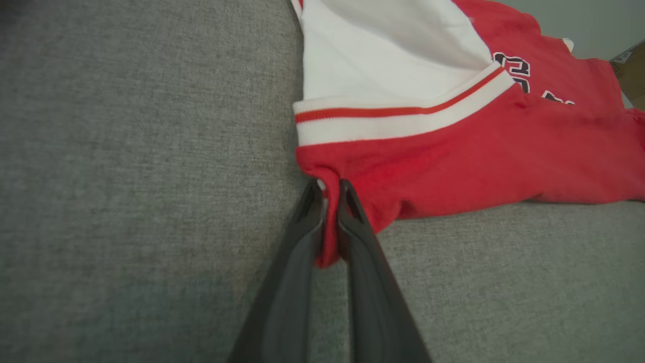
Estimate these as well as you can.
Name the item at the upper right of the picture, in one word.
Jersey
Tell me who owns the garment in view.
Can't tell from the photo.
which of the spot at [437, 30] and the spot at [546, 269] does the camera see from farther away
I think the spot at [437, 30].
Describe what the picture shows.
A gripper pinches the edge of a red and white sports jersey lying on a grey fabric-like surface.
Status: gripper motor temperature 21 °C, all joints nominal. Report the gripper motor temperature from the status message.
21 °C
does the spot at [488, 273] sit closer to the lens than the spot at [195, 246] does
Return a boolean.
False
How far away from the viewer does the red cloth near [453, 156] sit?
Somewhere near 5.2 inches.
